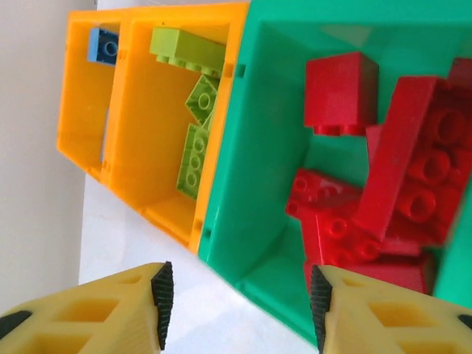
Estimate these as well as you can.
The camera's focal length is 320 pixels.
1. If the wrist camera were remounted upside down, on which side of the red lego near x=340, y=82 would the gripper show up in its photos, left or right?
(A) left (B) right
B
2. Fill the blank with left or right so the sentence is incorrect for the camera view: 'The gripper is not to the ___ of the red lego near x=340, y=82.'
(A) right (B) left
B
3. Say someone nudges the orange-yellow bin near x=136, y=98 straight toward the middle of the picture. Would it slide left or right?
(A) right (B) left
A
